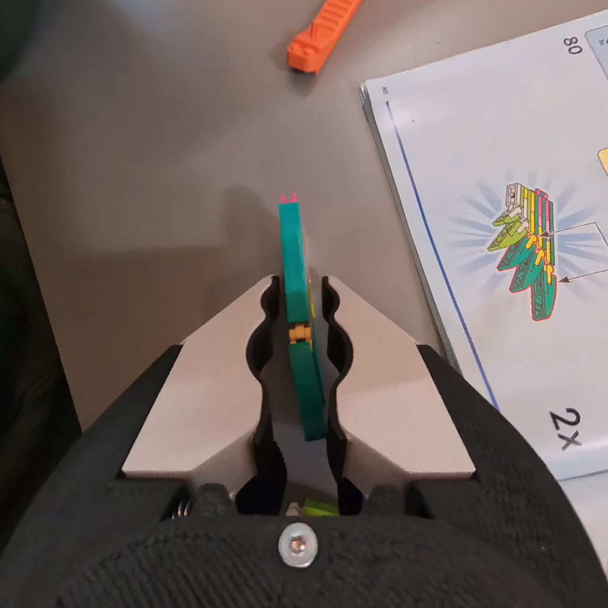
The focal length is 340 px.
[request] Please tell me the depth of the surface at [216, 146] as seen from the camera. Answer in m.
[reply] 0.181 meters.
[request] Checking: how far is the surface at [230, 44] from my camera right now (m)?
[reply] 0.194 meters.
[request] Is the surface at [57, 81] in front of the surface at [539, 302], as seen from the camera? Write 1 for yes and 0 for no.
[reply] 0
[request] How far is the surface at [434, 264] from me, looking through this camera (m)?
[reply] 0.152 meters.
[request] How far from the camera would you say the surface at [388, 288] is (m)?
[reply] 0.155 meters.
[request] How far apart, point to point, are the surface at [604, 415] and the surface at [57, 81] (m)?
[reply] 0.321 meters.
[request] What's the length of the vector from the surface at [434, 264] to the surface at [539, 302] (m)?
[reply] 0.045 meters.
[request] Is the camera more than 0.2 meters away from the surface at [604, 415]? Write 1 for yes and 0 for no.
[reply] 0
